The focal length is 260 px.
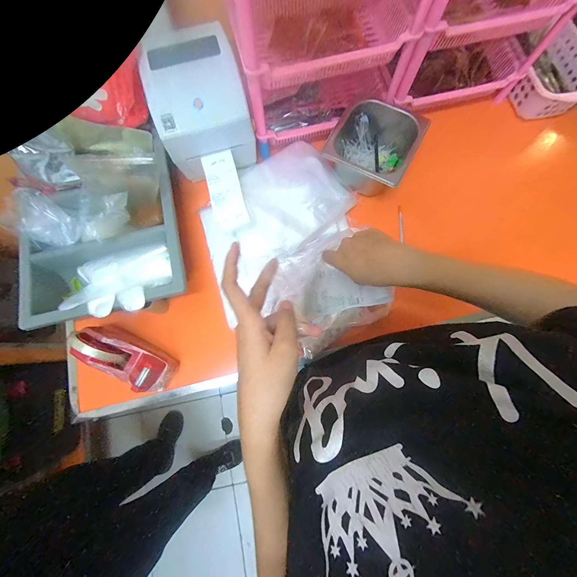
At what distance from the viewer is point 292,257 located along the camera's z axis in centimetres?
53.7

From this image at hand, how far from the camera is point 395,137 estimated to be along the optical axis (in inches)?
22.42

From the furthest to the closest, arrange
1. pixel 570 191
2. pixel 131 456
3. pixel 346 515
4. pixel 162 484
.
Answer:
pixel 131 456, pixel 162 484, pixel 570 191, pixel 346 515

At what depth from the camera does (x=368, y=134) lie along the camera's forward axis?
550mm

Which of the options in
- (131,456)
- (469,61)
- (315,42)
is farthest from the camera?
(131,456)

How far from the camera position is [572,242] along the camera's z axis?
2.607 feet

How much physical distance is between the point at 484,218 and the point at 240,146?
0.822 meters

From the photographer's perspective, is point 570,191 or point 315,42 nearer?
point 315,42

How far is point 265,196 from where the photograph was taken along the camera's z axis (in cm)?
52.8

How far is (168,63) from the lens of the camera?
0.467 meters

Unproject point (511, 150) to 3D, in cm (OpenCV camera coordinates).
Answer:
(58.6, -36.3, 69.4)

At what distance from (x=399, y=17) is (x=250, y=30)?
10.28 inches

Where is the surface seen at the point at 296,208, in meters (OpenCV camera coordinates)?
(0.015, -0.158, 0.522)

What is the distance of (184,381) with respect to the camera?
517 mm

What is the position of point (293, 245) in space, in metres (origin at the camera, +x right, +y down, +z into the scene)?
(0.011, -0.086, 0.531)

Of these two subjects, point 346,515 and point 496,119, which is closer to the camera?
point 346,515

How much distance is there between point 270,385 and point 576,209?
101.8cm

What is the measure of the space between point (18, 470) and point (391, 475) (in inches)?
40.73

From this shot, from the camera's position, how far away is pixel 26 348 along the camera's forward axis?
91.8cm

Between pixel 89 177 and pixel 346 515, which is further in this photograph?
pixel 89 177

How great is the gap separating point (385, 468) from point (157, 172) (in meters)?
0.500

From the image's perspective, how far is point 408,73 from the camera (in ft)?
1.604
